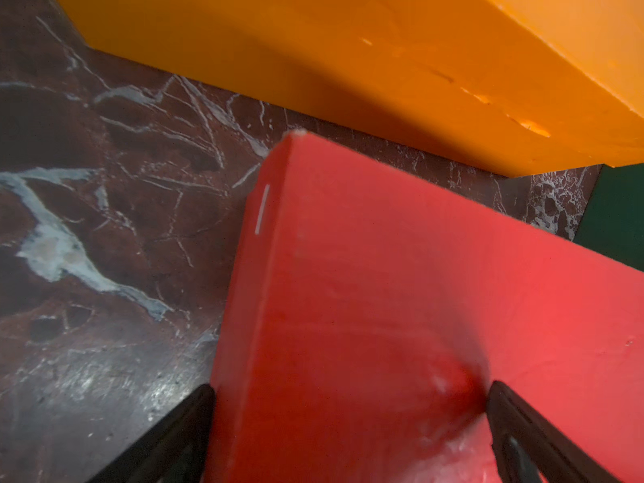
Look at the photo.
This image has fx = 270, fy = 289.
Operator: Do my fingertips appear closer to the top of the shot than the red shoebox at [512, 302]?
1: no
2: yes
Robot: 1
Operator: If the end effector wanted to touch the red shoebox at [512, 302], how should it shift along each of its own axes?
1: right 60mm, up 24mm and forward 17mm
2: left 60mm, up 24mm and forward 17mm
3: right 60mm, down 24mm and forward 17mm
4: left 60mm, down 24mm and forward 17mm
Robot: 1
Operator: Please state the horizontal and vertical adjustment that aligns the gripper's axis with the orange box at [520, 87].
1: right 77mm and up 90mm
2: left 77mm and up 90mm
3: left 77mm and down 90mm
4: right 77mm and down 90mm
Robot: 1
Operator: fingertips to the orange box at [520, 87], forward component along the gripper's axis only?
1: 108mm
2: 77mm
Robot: 2
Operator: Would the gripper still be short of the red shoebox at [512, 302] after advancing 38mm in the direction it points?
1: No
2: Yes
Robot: 1
